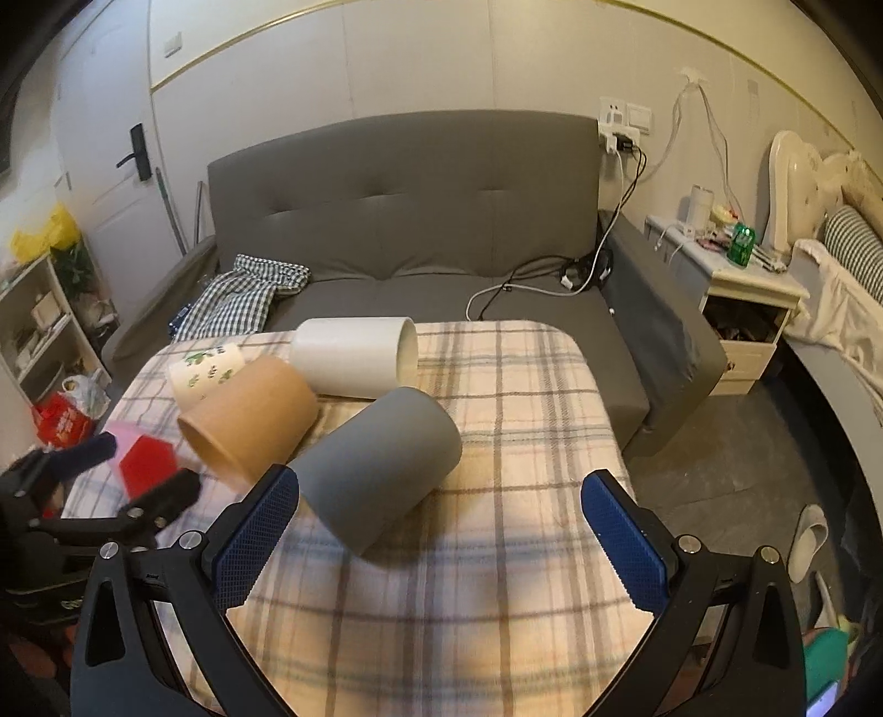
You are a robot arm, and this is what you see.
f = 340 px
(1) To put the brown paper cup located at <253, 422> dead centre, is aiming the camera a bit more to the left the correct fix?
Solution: yes
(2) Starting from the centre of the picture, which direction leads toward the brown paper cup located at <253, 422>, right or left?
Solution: left
